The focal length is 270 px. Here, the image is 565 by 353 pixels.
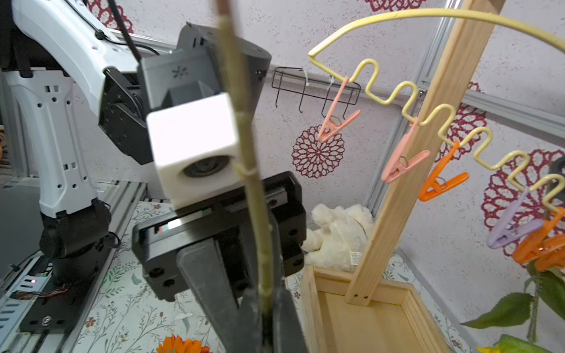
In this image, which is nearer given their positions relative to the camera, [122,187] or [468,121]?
[468,121]

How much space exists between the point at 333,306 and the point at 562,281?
344mm

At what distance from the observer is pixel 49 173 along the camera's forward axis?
0.352 meters

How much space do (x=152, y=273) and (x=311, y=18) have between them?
67.3 cm

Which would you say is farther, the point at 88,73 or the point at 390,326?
the point at 390,326

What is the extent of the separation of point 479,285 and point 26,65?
2.865 ft

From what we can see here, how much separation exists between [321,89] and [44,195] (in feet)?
2.019

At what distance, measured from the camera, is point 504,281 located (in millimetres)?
578

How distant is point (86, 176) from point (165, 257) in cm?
35.5

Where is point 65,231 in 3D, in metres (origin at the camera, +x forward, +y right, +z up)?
(0.386, -0.324, -0.076)

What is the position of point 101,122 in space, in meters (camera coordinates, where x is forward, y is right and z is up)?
(0.241, -0.173, 0.049)

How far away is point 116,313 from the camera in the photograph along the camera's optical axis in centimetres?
44.5

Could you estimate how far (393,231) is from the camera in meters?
0.508

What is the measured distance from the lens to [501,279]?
584mm

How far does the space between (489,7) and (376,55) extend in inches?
15.21

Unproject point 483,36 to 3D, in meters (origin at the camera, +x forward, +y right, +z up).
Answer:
(0.370, 0.275, 0.180)

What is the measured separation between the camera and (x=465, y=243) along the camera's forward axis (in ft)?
2.142

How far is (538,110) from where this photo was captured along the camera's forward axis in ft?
1.634

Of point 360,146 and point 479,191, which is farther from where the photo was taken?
point 360,146

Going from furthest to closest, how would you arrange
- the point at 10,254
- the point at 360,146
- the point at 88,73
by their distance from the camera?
the point at 360,146
the point at 10,254
the point at 88,73

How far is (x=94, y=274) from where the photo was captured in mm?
481

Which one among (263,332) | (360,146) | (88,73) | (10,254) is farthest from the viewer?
(360,146)

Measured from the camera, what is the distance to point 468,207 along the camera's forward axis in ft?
2.134
